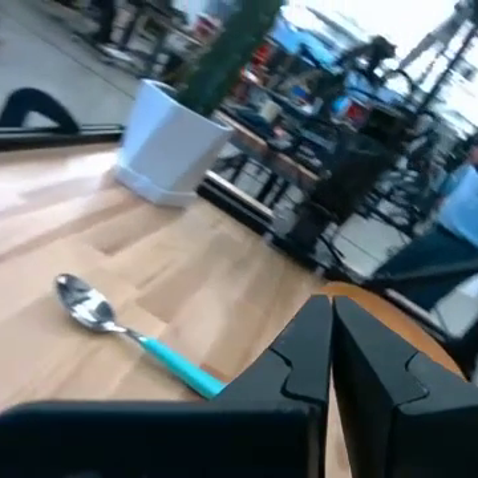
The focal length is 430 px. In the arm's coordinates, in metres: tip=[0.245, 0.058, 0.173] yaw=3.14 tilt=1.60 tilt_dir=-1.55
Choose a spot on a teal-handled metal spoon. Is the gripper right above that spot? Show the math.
Teal-handled metal spoon: at (89, 310)
Where the gripper would land: below the picture
Offset right in the picture ≈ -0.095 m
Offset up in the picture ≈ 0.214 m
Picture right, in the arm's axes = (cos(yaw), sin(yaw)) = (cos(3.14), sin(3.14)) = (-1.000, 0.002)
Picture up, in the arm's axes = (-sin(yaw), cos(yaw)) = (-0.002, -1.000)
Move = offset right × picture right + offset up × picture up = -0.095 × (-1.000, 0.002) + 0.214 × (-0.002, -1.000) = (0.095, -0.214) m
New position = tip + move = (0.245, 0.058) + (0.095, -0.214) = (0.340, -0.156) m
Length of the move = √(0.095² + (-0.214)²) = 0.234 m
Lined up (within 0.02 m)? 0.234 ≥ 0.02, so no
